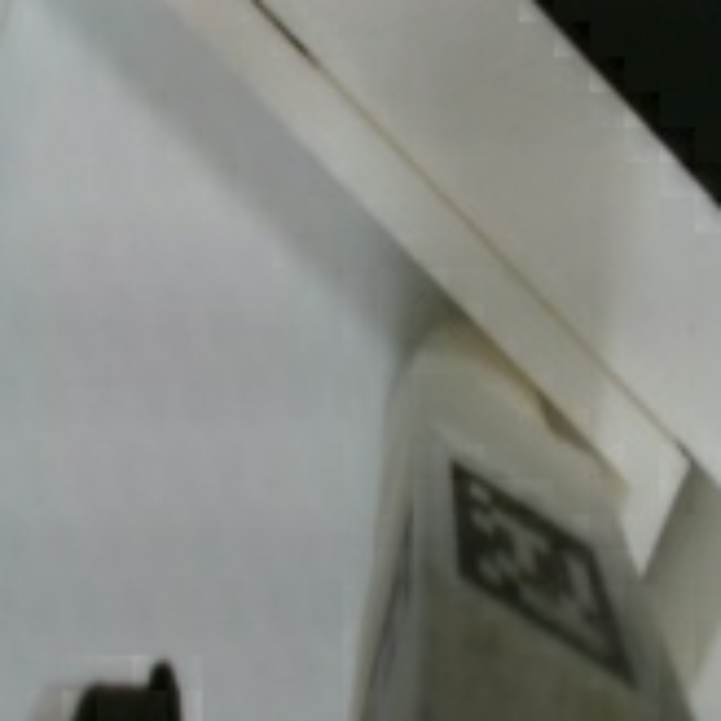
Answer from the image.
Judging by depth only, is the point at (257, 512) nearer to the viewer than the point at (507, 556)? Yes or no? Answer: No.
How far is the point at (191, 134) to the point at (252, 714)? Tell me briefly. Answer: My estimate is 6.8 cm.
At what distance from the camera does the point at (586, 235) appear? Tell me briefly. Answer: 10.3 cm from the camera.
